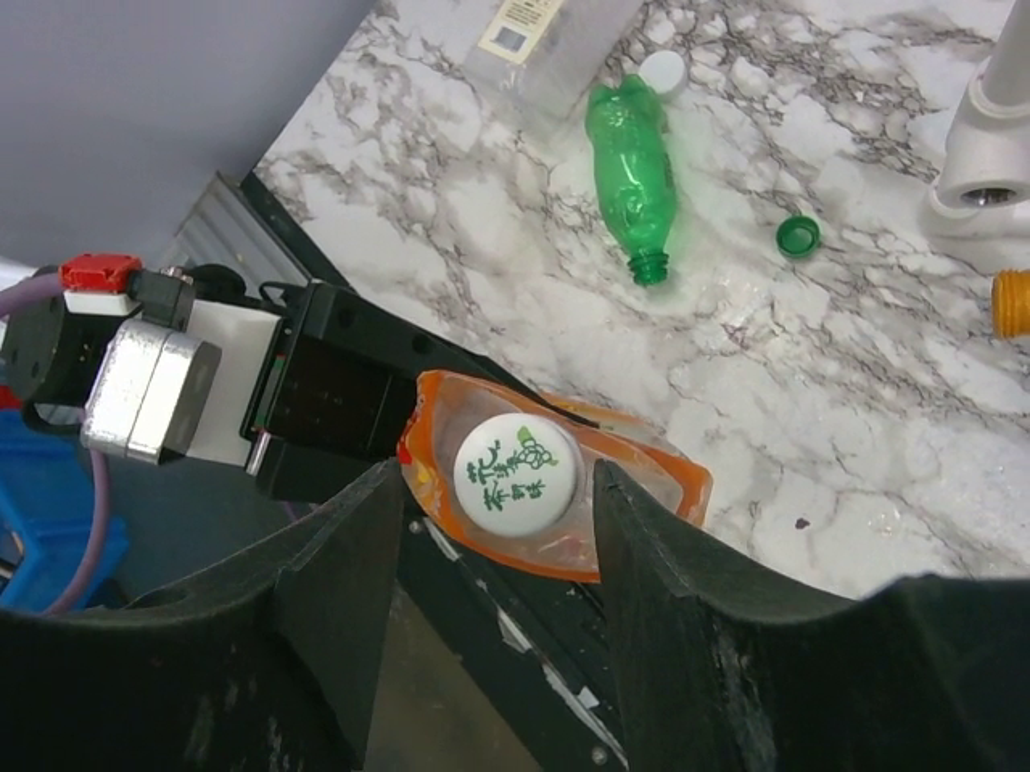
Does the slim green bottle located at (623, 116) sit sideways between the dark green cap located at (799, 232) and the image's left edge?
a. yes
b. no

a.

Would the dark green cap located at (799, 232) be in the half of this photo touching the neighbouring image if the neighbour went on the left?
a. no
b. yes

a.

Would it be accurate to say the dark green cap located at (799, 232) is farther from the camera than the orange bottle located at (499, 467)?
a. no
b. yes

b.

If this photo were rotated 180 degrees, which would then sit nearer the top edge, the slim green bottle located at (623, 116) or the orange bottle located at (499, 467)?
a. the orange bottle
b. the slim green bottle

a.

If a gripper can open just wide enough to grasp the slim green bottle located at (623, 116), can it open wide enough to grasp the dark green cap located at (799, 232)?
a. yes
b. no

a.

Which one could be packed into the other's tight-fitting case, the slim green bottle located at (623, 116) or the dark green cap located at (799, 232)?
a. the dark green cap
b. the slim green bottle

a.

